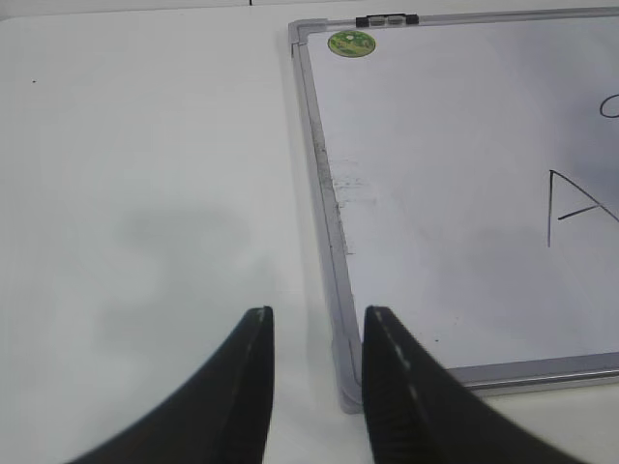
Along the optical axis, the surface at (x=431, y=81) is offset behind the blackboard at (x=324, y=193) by 0.095 m.
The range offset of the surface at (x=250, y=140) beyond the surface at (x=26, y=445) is 0.167 m.
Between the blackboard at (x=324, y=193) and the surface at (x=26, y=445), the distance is 0.268 m.
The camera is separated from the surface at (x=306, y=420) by 0.297 m.
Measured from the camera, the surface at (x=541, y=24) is 0.569 m away.
